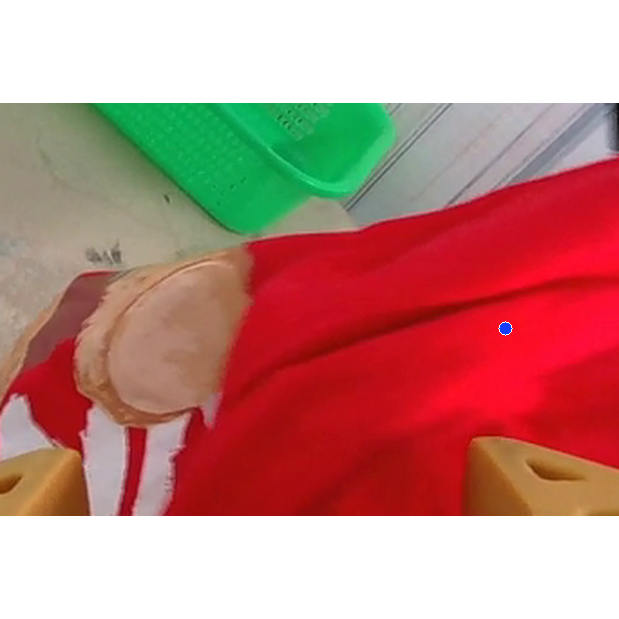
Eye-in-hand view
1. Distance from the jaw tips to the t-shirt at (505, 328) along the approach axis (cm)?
2.7
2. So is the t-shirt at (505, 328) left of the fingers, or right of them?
right
